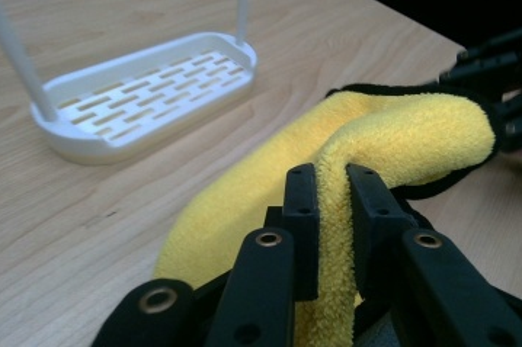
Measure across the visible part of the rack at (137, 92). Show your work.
True size ≈ 15.0 cm
Edge pixels: (22, 81), (252, 81)
Size in pixels = 252 − 22 = 230 px
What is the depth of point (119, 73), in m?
0.233
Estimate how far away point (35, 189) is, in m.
0.185
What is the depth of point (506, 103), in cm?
21.1
